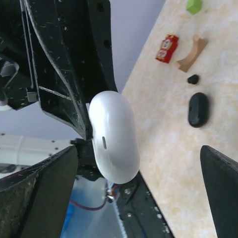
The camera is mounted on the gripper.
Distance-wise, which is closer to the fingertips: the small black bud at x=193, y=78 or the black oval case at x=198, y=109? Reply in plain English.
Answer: The black oval case is the closer one.
